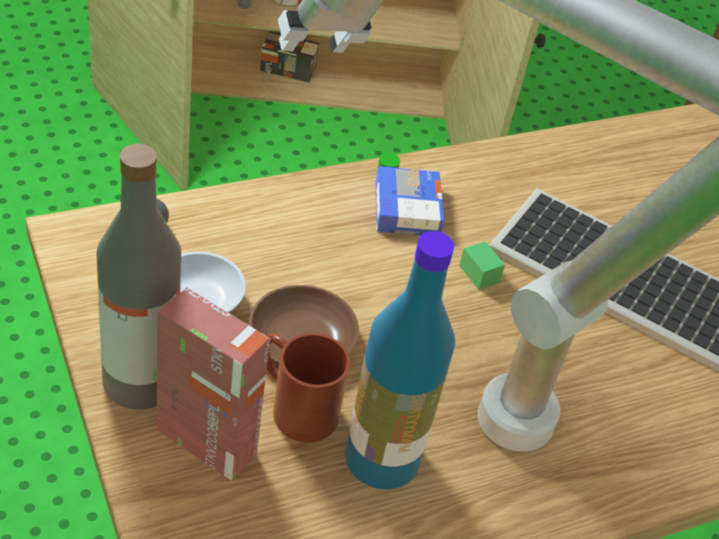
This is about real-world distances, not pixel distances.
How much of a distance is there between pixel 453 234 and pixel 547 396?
12.05 inches

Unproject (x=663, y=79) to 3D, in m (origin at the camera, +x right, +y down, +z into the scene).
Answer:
(0.224, -0.139, 0.850)

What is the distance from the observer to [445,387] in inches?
48.21

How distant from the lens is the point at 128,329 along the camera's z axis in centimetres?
106.7

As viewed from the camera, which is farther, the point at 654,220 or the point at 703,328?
the point at 703,328

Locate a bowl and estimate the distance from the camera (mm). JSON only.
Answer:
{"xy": [304, 316], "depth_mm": 1263}

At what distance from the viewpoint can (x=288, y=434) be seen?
3.774 ft

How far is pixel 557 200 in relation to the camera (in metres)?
1.44

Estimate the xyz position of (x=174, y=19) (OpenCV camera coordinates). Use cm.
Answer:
(-34.7, -46.9, 216.8)

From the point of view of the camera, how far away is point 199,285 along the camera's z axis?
1.27 meters

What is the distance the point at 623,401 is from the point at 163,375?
499mm

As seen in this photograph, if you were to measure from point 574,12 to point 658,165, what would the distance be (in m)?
0.69

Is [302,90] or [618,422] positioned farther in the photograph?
[302,90]

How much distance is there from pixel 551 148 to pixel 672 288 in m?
0.28

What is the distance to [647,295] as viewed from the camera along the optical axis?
133.6 cm

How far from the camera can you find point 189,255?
1276 millimetres

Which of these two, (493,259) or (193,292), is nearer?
(193,292)

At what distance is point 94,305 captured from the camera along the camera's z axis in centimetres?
124.0
